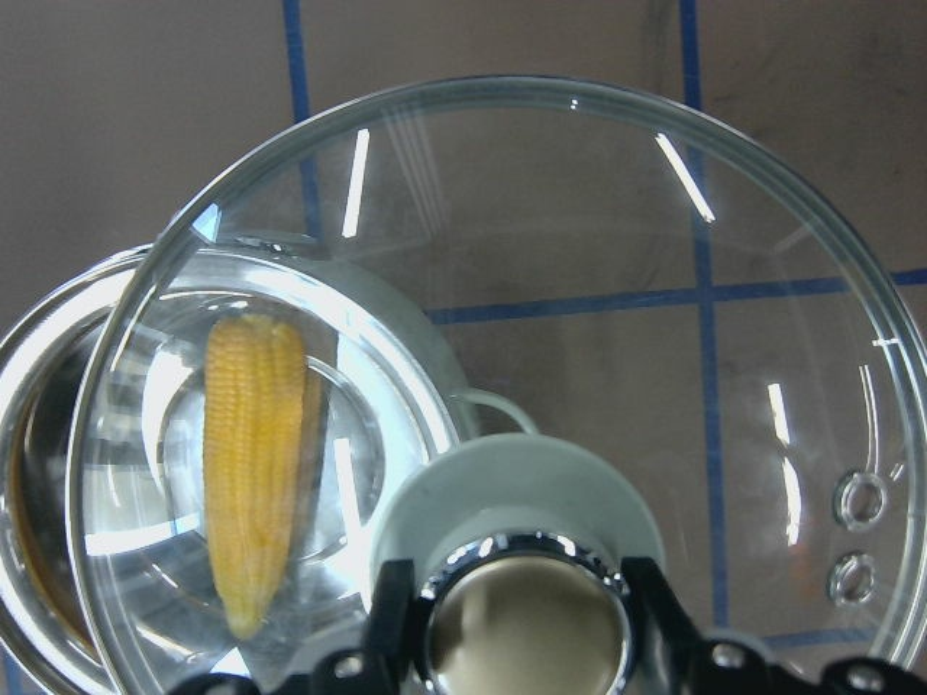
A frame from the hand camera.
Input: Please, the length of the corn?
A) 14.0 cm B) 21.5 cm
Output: A) 14.0 cm
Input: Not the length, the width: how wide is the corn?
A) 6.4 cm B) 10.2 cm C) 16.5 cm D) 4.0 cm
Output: D) 4.0 cm
